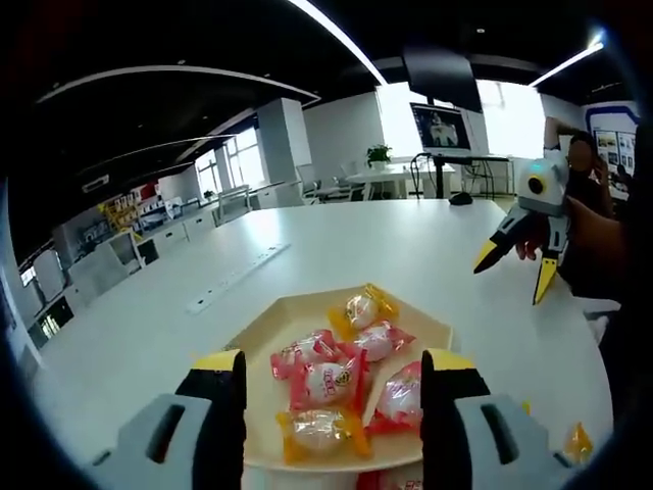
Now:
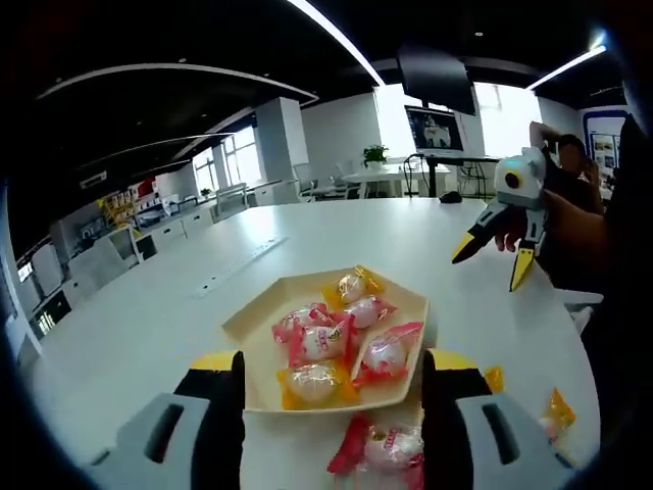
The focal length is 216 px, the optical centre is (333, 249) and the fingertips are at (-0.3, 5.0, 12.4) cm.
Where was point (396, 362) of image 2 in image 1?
[416, 412]
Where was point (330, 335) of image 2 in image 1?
[337, 378]
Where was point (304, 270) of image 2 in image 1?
[307, 285]
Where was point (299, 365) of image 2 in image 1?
[302, 410]
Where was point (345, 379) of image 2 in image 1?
[355, 427]
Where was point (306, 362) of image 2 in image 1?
[310, 407]
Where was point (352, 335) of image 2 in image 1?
[363, 372]
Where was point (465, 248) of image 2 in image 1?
[487, 257]
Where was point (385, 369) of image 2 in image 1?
[403, 419]
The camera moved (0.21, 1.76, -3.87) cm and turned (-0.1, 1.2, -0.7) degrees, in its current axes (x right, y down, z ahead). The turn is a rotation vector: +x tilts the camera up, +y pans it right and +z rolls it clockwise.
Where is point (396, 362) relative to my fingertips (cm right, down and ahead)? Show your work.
In image 1: (416, 412)
Lens distortion: too large to triangulate
Estimated depth: about 13.8 cm
Right of the camera: about 4.7 cm
Down from the camera: about 8.4 cm
From the fingertips = (right, down, depth) - fingertips = (4.7, 8.4, 13.8) - (-0.3, 5.0, 12.4) = (5.0, 3.4, 1.4) cm
Would closing now pinch that exact spot? no
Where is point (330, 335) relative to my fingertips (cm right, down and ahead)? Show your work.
In image 1: (337, 378)
Lens distortion: too large to triangulate
Estimated depth: about 17.5 cm
Right of the camera: about -0.3 cm
Down from the camera: about 7.4 cm
From the fingertips = (right, down, depth) - fingertips = (-0.3, 7.4, 17.5) - (-0.3, 5.0, 12.4) = (0.0, 2.4, 5.1) cm
Would closing now pinch that exact spot? no
